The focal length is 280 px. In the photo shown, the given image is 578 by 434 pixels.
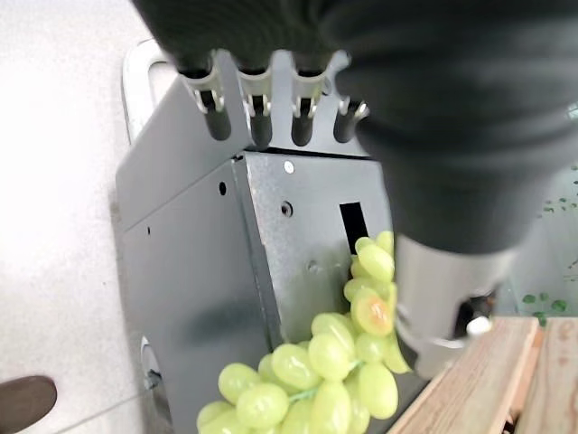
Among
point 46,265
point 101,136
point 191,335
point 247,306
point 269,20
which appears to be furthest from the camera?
point 101,136

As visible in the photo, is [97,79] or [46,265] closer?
[46,265]

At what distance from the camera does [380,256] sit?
7.86 inches

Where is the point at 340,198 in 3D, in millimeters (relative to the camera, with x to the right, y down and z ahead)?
(44, -33, 266)

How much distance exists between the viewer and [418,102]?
0.049 m

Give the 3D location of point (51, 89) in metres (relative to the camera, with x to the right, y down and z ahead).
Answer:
(-0.447, -0.263, 0.521)

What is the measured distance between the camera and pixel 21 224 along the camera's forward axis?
45.1 cm

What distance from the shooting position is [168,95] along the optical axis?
301mm

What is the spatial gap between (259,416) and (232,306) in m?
0.095

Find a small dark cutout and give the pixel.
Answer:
[352, 218]

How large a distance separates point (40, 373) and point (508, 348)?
0.640 metres

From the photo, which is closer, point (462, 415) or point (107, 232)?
point (462, 415)

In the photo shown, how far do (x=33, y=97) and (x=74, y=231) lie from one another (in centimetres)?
25.3

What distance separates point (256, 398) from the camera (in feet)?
0.483

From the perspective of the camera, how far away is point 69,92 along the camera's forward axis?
53.8cm

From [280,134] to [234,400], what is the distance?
0.609 ft

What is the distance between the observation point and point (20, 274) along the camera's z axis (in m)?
0.437

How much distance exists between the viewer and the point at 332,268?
0.232 metres
